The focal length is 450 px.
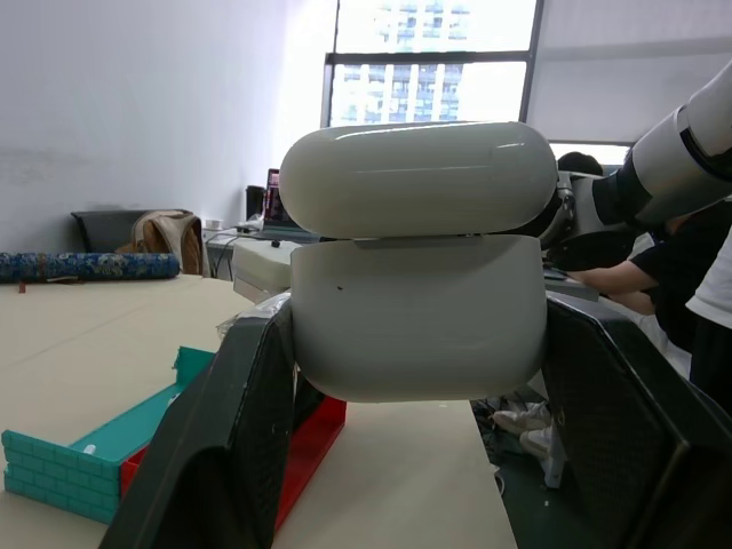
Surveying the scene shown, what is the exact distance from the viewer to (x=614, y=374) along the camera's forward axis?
0.066m

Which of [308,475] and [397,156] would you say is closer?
[397,156]

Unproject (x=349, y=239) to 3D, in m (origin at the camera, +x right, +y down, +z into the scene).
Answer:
(-0.002, -0.008, 0.089)

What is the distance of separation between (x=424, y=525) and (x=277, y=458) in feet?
0.719

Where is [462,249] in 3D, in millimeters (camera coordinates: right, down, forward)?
(19, -6, 86)

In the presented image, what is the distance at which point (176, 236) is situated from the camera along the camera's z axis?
1121 millimetres

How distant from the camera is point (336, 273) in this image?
0.089 meters

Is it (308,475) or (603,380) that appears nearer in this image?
(603,380)

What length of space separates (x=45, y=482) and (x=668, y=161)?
0.420 meters

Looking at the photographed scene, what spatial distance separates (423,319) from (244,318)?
3.4 cm

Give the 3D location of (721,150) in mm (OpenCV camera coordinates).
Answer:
(218, -78, 267)

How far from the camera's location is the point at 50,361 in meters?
0.433

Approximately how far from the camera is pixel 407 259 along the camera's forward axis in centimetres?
8.7

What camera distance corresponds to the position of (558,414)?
86 mm

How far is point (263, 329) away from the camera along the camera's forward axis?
80 millimetres

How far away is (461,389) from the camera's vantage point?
0.284ft

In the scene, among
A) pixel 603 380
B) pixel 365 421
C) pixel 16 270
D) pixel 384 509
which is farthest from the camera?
pixel 16 270

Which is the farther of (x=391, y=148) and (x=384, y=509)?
(x=384, y=509)

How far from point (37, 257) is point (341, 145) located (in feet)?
2.733

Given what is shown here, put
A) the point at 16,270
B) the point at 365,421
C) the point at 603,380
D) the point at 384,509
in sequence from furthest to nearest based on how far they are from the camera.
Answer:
the point at 16,270 → the point at 365,421 → the point at 384,509 → the point at 603,380

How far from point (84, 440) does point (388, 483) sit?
0.681ft

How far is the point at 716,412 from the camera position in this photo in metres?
0.059
